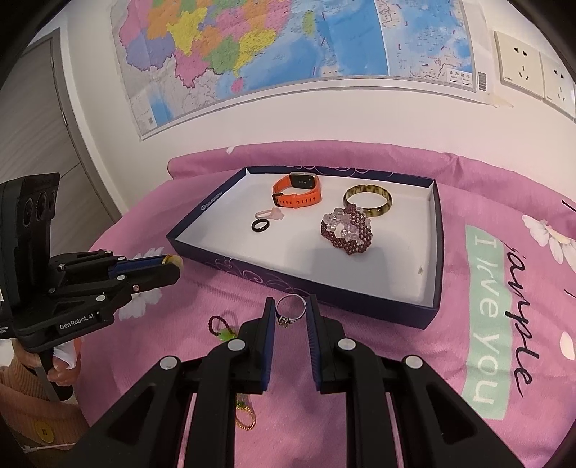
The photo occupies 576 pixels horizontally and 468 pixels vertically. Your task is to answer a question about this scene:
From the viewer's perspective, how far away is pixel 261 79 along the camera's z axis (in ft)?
1.006

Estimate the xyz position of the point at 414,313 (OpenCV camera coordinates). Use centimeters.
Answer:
(8.5, 4.3, 12.8)

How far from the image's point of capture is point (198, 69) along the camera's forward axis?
32.7 cm

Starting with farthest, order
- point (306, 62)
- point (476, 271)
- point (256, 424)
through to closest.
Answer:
point (306, 62) > point (476, 271) > point (256, 424)

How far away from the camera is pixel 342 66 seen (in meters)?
0.238

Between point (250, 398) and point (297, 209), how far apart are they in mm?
219

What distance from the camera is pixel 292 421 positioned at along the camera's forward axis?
0.373ft

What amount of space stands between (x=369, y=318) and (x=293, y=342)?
6.1 cm

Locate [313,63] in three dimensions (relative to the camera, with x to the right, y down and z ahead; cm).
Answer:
(3.7, -29.0, 25.3)

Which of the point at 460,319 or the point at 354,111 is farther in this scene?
the point at 354,111

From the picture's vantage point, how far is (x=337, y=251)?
0.214 meters

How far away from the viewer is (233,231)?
274mm

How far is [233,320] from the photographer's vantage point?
0.182 metres

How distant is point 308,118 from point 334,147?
0.071 meters

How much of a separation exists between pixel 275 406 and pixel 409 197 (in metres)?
0.270

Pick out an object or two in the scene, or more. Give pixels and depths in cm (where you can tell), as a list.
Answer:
- gold chain (246, 419)
- orange watch (297, 193)
- shallow navy cardboard tray (434, 252): 17.2 cm
- small stone (290, 310)

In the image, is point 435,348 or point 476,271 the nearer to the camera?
point 435,348

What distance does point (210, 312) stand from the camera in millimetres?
193
